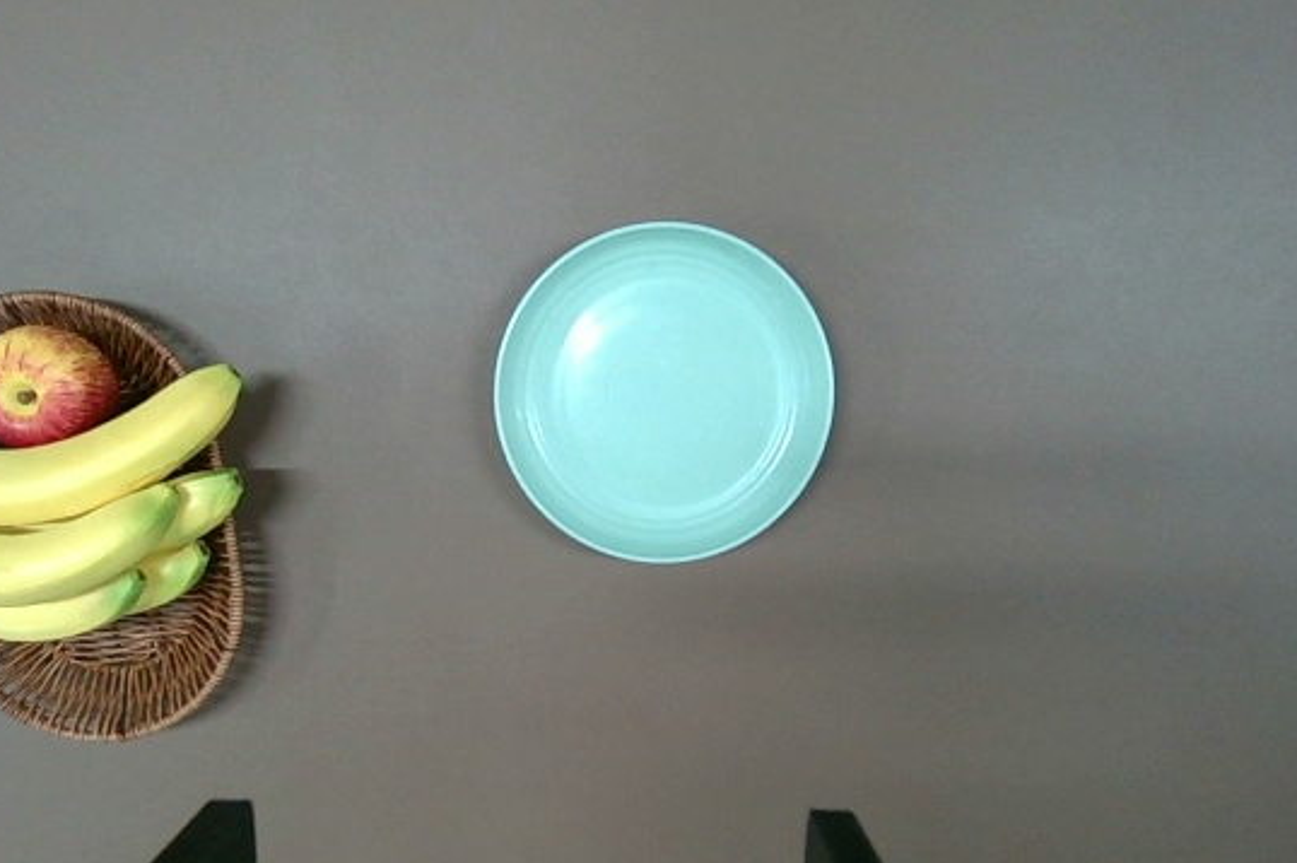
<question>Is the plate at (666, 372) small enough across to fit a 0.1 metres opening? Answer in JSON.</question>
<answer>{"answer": false}</answer>
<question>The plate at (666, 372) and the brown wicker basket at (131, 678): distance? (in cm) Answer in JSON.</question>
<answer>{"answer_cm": 40}</answer>
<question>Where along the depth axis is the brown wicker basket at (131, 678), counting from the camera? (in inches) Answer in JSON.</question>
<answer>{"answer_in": 24}</answer>
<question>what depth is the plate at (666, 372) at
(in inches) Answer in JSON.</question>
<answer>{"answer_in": 22}</answer>
